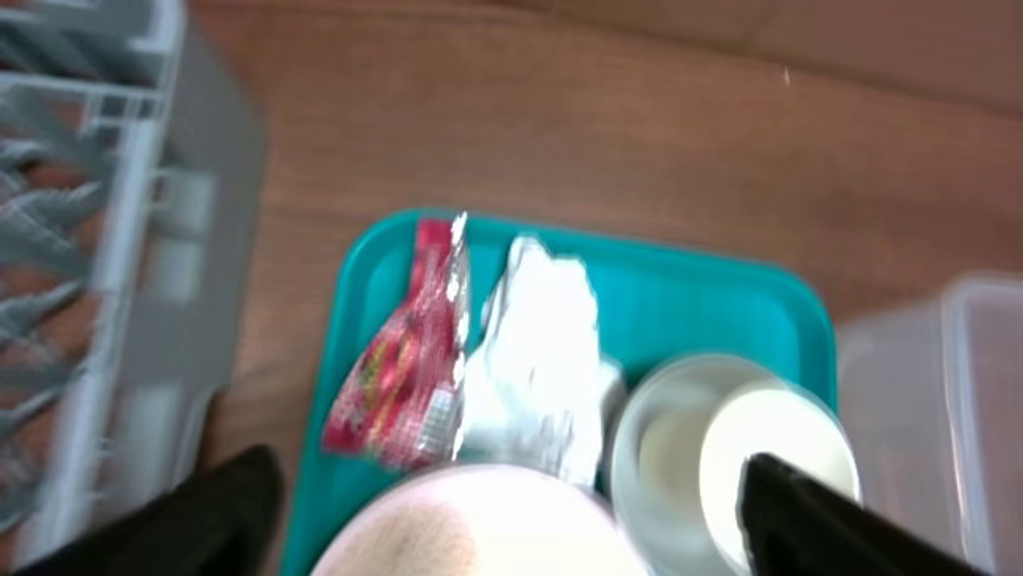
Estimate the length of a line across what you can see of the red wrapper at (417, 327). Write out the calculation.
Physical span ≈ 12.8 cm
Edge pixels: (380, 462), (447, 222)
Span in pixels = √((447 - 380)² + (462 - 222)²) = 249 px
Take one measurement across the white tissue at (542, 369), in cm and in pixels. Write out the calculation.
Physical span ≈ 11.7 cm
Edge pixels: (521, 465), (568, 258)
Span in pixels = √((568 - 521)² + (465 - 258)²) = 212 px
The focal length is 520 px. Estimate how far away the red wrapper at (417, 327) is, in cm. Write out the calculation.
Distance = focal length · physical span / span in pixels = 520 · 12.8 / 249 = 26.7 cm
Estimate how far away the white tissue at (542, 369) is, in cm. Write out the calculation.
Distance = focal length · physical span / span in pixels = 520 · 11.7 / 212 = 28.7 cm
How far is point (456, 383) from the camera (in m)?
0.279
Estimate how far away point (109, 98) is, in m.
0.275
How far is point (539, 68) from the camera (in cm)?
34.8
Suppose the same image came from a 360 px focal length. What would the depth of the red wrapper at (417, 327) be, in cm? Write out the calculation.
Distance = focal length · physical span / span in pixels = 360 · 12.8 / 249 = 18.5 cm
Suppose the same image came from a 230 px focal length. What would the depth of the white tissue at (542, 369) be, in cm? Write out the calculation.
Distance = focal length · physical span / span in pixels = 230 · 11.7 / 212 = 12.7 cm
